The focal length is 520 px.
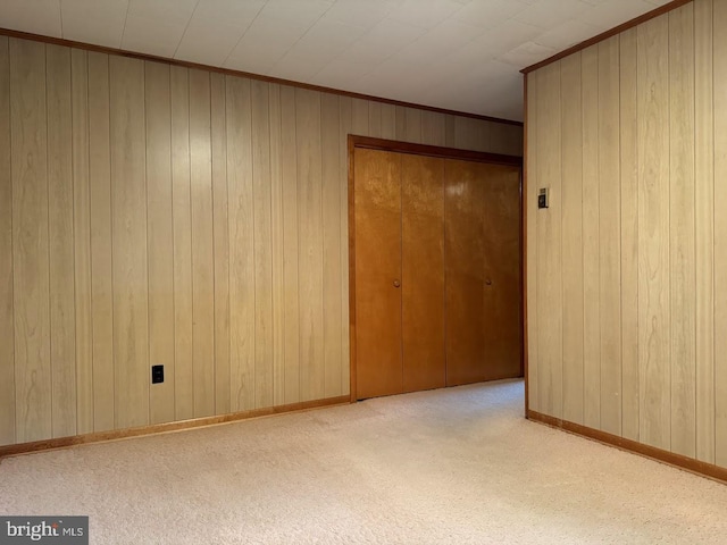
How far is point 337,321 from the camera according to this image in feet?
12.8

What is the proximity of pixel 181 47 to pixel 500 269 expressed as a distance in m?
3.17

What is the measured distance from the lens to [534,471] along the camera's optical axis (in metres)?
2.59

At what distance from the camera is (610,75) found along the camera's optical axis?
2.92 m

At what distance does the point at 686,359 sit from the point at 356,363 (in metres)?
2.19

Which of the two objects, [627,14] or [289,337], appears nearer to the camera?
[627,14]

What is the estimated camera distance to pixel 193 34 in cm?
288

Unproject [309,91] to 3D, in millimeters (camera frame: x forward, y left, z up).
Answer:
(3752, 392, 1318)

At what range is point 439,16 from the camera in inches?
106

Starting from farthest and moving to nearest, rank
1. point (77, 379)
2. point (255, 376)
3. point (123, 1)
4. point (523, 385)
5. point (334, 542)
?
point (523, 385), point (255, 376), point (77, 379), point (123, 1), point (334, 542)

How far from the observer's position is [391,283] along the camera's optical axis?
4.17 meters

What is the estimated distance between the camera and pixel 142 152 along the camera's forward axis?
3.20m

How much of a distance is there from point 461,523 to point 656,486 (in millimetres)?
1035

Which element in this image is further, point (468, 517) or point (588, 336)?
point (588, 336)

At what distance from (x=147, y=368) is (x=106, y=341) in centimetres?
29

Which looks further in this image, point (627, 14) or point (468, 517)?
point (627, 14)

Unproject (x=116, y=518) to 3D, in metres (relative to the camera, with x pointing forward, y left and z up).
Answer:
(2.12, 1.01, -1.01)

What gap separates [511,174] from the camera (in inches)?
190

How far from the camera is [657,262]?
2.73 meters

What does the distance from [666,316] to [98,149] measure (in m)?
3.33

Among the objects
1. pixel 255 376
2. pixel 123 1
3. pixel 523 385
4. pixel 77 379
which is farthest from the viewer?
pixel 523 385

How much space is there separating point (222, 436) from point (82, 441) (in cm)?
79

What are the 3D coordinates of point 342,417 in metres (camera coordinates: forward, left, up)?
(3.57, 0.15, -1.00)
